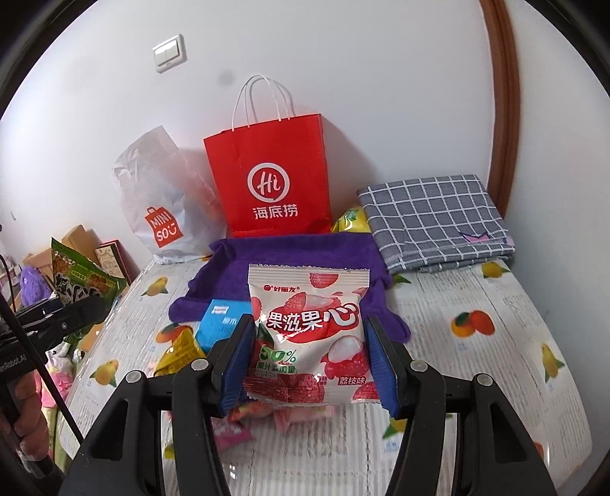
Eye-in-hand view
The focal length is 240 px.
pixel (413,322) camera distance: 318 mm
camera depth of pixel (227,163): 416 mm
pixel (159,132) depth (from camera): 371 mm
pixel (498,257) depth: 393 mm
